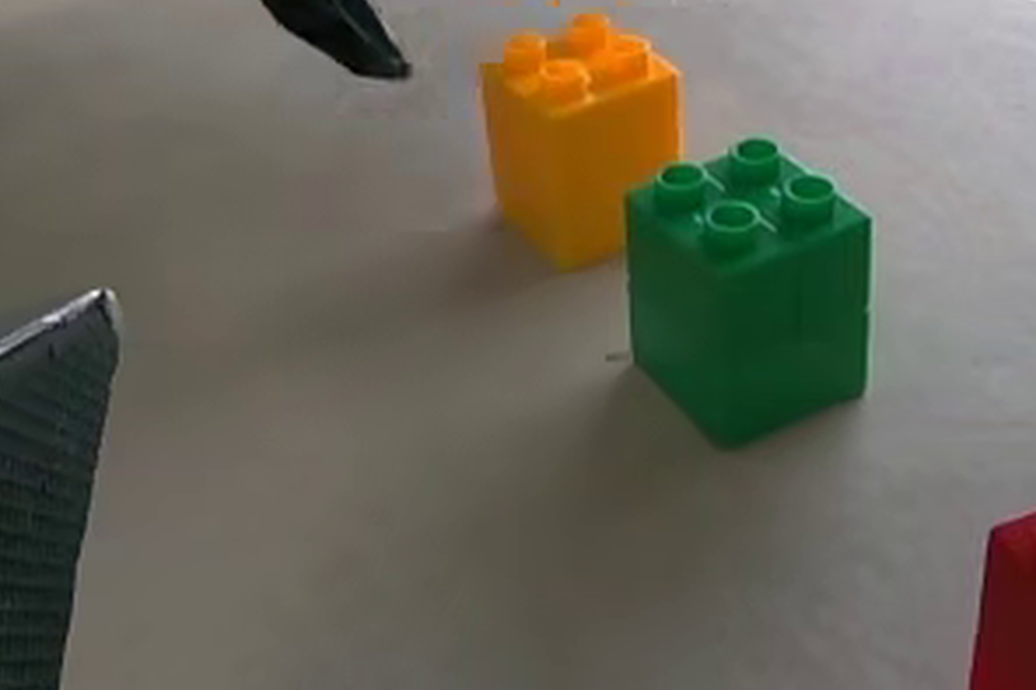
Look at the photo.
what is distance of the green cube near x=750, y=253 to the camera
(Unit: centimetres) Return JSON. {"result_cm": 23.1}
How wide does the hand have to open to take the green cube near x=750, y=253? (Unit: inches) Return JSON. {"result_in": 1.6}
